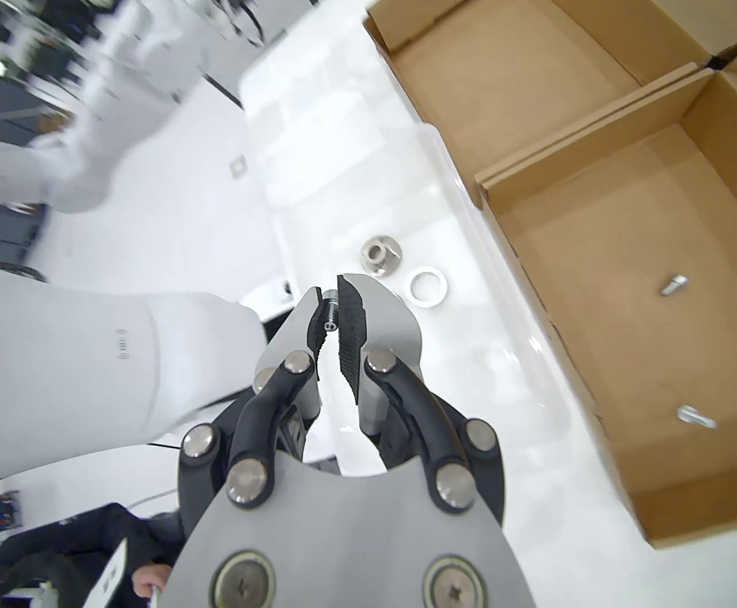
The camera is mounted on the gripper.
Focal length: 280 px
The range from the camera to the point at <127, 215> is 230.9 cm.
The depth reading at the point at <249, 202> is 147.1 cm.
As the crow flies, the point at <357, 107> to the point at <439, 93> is 12.9 cm.
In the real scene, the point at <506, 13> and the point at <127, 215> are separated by 292.3 cm, point to point.
